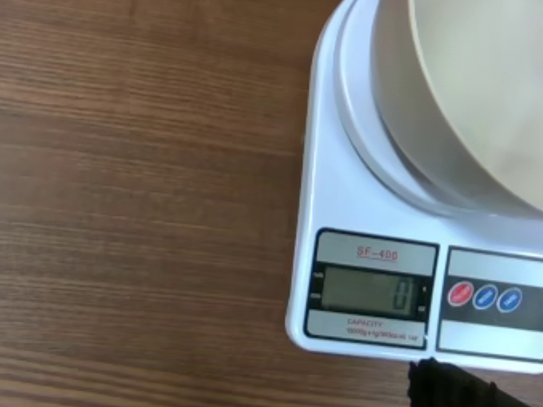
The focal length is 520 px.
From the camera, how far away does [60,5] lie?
263mm

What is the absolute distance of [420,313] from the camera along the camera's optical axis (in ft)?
0.93

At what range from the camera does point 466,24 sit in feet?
0.95

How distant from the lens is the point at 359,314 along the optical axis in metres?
0.27

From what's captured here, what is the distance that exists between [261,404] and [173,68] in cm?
18.3

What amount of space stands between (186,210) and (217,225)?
18 mm

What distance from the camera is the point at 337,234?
0.27 meters

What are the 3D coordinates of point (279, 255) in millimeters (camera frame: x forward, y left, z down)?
(282, -3, 28)

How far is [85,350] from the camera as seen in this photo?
244 millimetres

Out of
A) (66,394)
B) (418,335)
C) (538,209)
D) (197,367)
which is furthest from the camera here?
(418,335)

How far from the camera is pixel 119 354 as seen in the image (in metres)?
0.25

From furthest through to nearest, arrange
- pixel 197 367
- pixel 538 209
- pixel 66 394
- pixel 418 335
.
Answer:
pixel 418 335, pixel 197 367, pixel 66 394, pixel 538 209

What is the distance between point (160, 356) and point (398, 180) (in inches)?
5.76

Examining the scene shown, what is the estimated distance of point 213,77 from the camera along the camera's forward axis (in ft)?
0.93

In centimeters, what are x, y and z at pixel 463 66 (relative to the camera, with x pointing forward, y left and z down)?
(29.0, -9.8, -7.1)

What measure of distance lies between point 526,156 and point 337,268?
113 mm

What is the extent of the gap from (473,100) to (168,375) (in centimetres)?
21.1

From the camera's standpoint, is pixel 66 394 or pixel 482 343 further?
pixel 482 343

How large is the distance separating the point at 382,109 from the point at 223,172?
0.279ft

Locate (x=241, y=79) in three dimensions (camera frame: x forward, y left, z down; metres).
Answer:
(0.289, 0.018, -0.069)

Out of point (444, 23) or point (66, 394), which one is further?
point (444, 23)

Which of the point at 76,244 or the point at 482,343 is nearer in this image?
the point at 76,244

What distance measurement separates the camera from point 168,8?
11.11 inches
